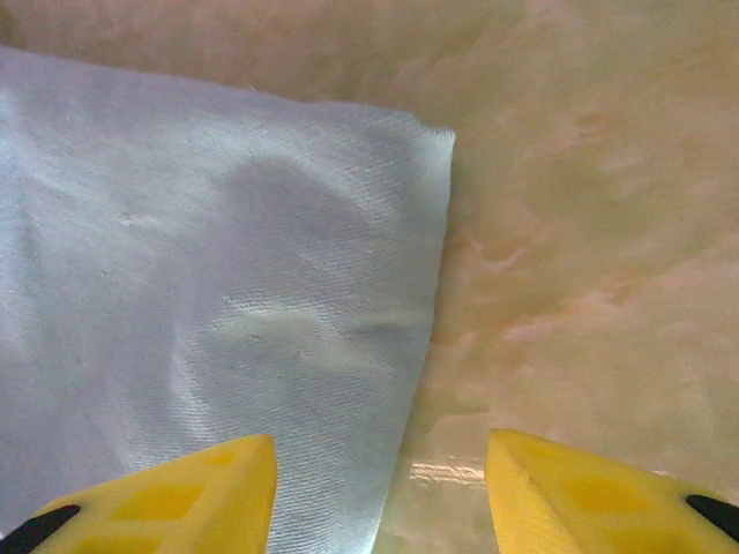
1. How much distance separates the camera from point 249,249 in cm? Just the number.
16.9
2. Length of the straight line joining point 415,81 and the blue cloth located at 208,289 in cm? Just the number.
11.0
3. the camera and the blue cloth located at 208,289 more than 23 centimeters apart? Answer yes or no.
No.
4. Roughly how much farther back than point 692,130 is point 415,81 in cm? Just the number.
3.1
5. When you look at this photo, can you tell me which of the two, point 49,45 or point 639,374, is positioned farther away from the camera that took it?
point 49,45
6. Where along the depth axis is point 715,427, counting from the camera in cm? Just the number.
12.9
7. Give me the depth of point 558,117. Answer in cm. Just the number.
13.6
